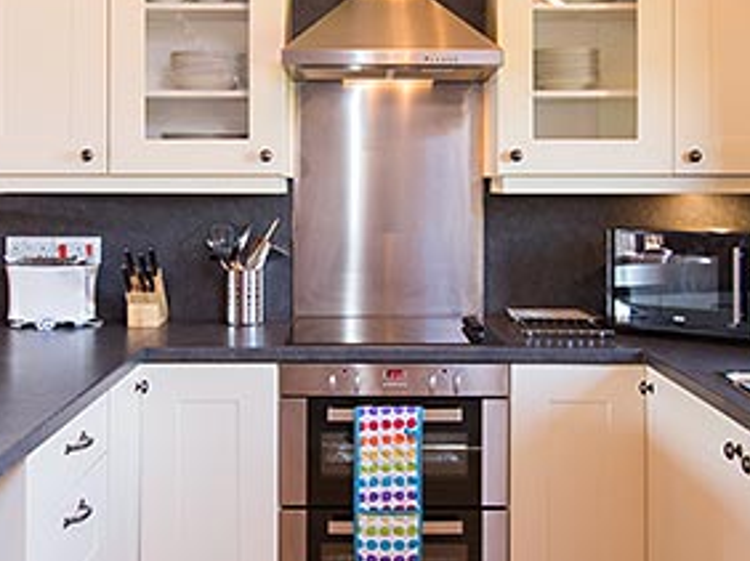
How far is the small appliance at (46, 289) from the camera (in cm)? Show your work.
Edge pixels: (3, 262), (101, 262)
Actual span ≈ 29.3 cm
Apparent span = 101 − 3 = 98 px
Focal length ≈ 1370 px
Depth = focal length × actual span / apparent span = 1370 × 29.3 / 98 = 409.6 cm
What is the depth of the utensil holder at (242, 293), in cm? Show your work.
Edge pixels: (244, 267), (244, 327)
Actual span ≈ 18.1 cm
Apparent span = 327 − 267 = 60 px
Depth = focal length × actual span / apparent span = 1370 × 18.1 / 60 = 413.3 cm
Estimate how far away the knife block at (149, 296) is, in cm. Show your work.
Edge pixels: (159, 270), (159, 328)
Actual span ≈ 17.4 cm
Apparent span = 328 − 270 = 58 px
Depth = focal length × actual span / apparent span = 1370 × 17.4 / 58 = 411.0 cm
